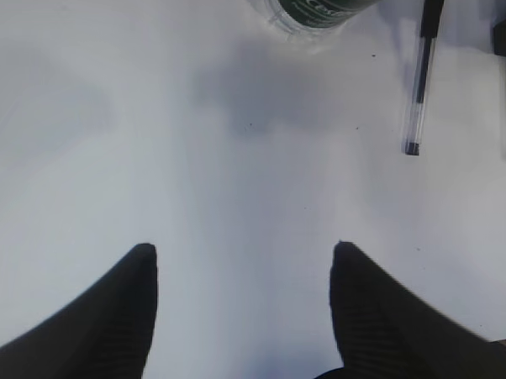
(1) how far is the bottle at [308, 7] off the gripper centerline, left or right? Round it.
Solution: right: 4 cm
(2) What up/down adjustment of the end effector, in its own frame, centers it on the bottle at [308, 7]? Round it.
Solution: up: 7 cm
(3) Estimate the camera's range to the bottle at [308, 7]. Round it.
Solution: 22 cm
